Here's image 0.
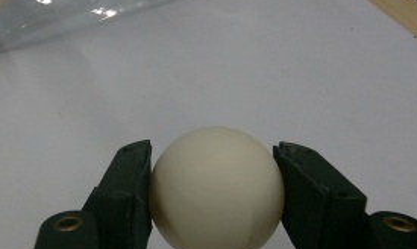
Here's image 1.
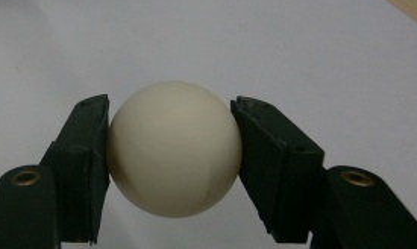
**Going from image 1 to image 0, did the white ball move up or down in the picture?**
Down.

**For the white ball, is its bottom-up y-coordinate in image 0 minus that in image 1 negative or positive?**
Negative.

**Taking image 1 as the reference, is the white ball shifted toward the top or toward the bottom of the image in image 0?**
Toward the bottom.

